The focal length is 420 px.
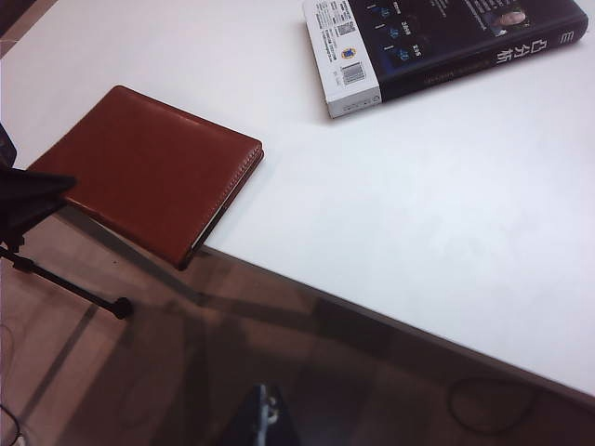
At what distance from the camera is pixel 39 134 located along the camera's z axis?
56.5 centimetres

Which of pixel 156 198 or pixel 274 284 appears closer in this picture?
pixel 156 198

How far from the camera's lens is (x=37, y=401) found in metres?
1.264

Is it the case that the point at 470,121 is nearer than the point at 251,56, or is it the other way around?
the point at 470,121

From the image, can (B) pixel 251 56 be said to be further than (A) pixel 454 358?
No

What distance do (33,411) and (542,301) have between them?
144.8 centimetres

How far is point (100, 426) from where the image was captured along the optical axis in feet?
3.841

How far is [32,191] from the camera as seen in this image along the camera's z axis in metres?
0.426

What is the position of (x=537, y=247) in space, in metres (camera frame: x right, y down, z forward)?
(0.176, 0.020, 0.319)

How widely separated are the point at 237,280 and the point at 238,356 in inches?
8.76

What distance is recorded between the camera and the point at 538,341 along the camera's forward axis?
289 mm

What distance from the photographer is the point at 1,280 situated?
1.543 metres

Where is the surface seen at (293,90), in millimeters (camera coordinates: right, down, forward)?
(-11, -147, 474)

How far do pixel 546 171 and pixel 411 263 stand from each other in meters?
0.134

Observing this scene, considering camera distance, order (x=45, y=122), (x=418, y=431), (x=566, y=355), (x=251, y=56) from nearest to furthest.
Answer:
(x=566, y=355), (x=251, y=56), (x=45, y=122), (x=418, y=431)

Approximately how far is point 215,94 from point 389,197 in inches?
10.26

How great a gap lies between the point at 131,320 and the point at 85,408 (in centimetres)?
26.5

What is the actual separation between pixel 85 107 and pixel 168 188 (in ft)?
0.805

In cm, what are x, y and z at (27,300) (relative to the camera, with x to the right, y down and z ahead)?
(-94.7, 27.2, 145.9)

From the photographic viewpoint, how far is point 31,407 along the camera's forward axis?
1.261m

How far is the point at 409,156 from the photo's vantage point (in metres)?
0.390

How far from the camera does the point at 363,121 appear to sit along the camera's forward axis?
0.425m

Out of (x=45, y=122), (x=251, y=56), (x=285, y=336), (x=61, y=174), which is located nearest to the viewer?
(x=61, y=174)
